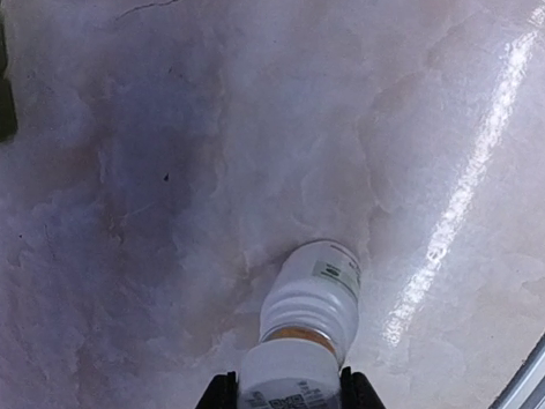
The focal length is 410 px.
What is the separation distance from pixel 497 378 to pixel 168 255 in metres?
0.145

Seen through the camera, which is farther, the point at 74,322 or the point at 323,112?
the point at 74,322

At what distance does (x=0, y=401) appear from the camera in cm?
22.8

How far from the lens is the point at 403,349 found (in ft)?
0.483

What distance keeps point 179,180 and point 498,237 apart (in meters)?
0.116

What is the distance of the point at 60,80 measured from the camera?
0.146 metres

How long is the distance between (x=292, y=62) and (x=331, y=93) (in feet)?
0.053

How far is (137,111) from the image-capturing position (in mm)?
143

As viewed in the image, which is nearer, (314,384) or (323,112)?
(314,384)

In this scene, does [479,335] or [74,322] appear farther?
[74,322]

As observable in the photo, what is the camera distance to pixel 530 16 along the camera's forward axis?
105 mm

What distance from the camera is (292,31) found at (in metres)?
0.124

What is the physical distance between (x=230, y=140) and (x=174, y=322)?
0.082 metres

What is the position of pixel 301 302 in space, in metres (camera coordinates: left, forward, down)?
(-0.008, 0.108, 0.026)

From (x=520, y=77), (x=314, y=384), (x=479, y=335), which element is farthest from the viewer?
(x=479, y=335)

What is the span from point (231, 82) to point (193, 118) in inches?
0.74

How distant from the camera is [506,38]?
0.109 metres

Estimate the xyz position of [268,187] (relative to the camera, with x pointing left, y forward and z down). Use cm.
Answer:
(0.1, 14.1, -0.6)

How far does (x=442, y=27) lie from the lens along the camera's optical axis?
0.113 metres

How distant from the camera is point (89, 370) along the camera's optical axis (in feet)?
0.619

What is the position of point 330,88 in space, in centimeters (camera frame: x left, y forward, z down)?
(-1.9, 12.7, -3.7)

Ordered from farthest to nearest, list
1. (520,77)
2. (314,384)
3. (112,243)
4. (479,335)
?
(112,243)
(479,335)
(520,77)
(314,384)

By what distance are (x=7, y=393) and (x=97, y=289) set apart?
148 mm
